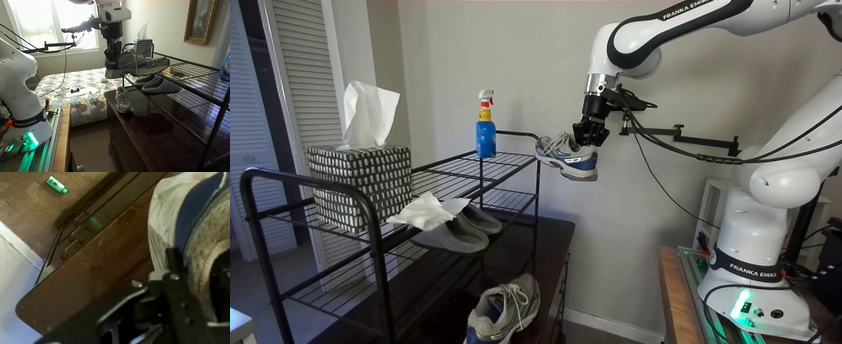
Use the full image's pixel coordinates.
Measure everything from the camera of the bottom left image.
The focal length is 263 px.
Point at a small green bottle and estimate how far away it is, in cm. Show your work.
Position in the image: (56, 185)
Edge pixels: (48, 178), (66, 193)
Apparent size = sqrt((66 - 48)**2 + (193 - 178)**2) = 23 px
Real size ~ 10.5 cm
Distance = focal length * real size / apparent size = 263 * 10.5 / 23 = 120.1 cm
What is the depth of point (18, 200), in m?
1.250
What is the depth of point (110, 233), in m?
0.559
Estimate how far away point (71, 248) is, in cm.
64.1
